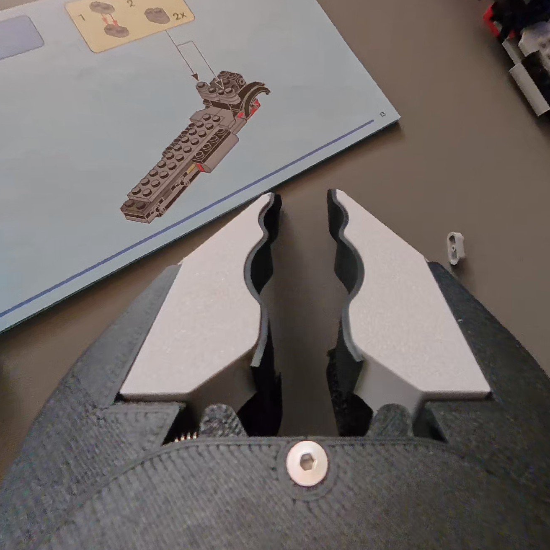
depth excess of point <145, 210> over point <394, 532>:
9.8cm
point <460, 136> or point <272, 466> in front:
point <272, 466>
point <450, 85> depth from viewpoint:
17.1cm
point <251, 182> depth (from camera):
15.1cm
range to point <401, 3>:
17.3cm
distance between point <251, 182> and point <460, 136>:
11.8cm
